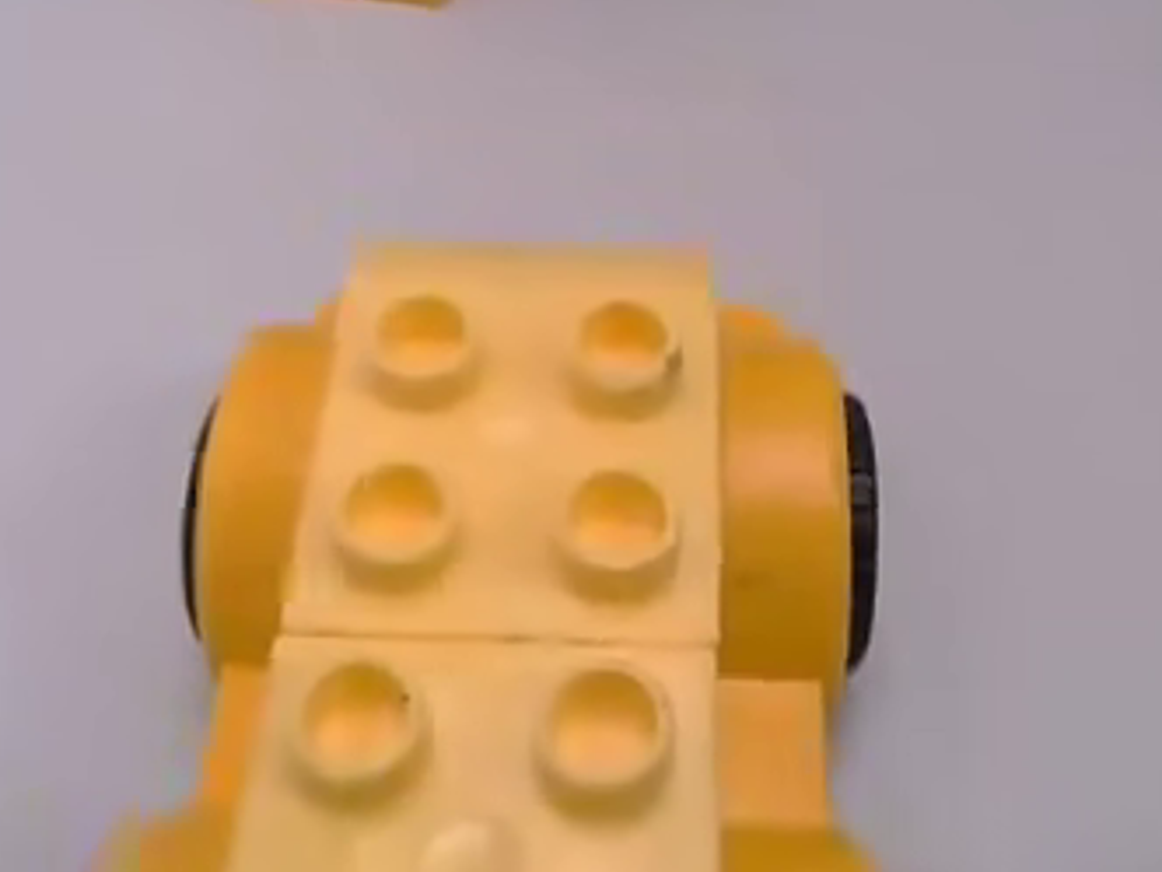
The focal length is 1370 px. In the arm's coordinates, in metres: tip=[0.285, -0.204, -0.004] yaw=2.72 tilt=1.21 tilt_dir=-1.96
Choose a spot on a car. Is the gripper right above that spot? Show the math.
Car: at (502, 639)
Spot straight below the gripper: (625, 793)
Gap right in the picture: about -0.008 m
Gap up in the picture: about 0.010 m
Picture right, in the arm's axes = (cos(yaw), sin(yaw)) = (cos(2.72), sin(2.72)) = (-0.912, 0.409)
Picture up, in the arm's axes = (-sin(yaw), cos(yaw)) = (-0.409, -0.912)
Move = gap right * picture right + gap up * picture up = -0.008 * (-0.912, 0.409) + 0.010 * (-0.409, -0.912) = (0.003, -0.012) m
Target = tip + move = (0.285, -0.204) + (0.003, -0.012) = (0.288, -0.216) m
Distance to move = sqrt(0.003^2 + (-0.012)^2) = 0.012 m
Lined up (within 0.02 m)? 0.012 < 0.02, so yes
